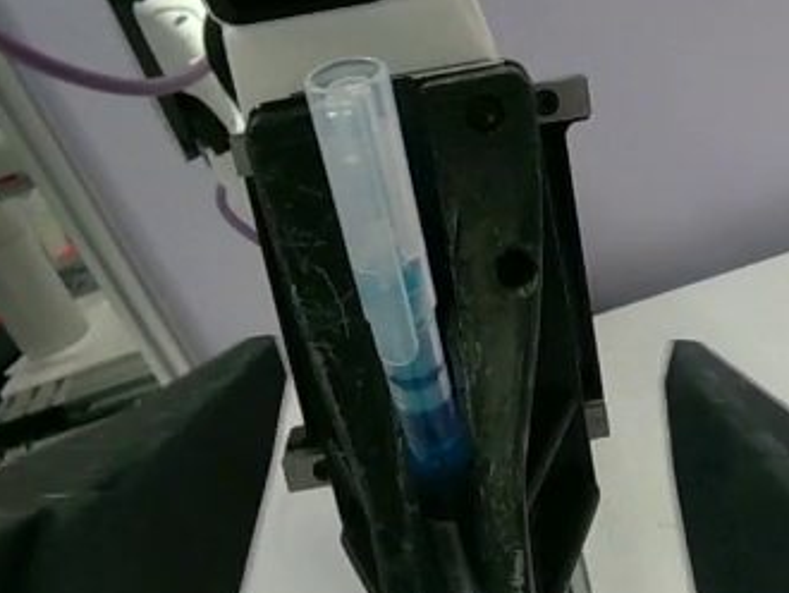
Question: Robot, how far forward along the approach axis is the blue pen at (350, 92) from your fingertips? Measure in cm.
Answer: Looks like 1.7 cm.

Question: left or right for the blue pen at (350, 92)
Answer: It's left for the blue pen at (350, 92).

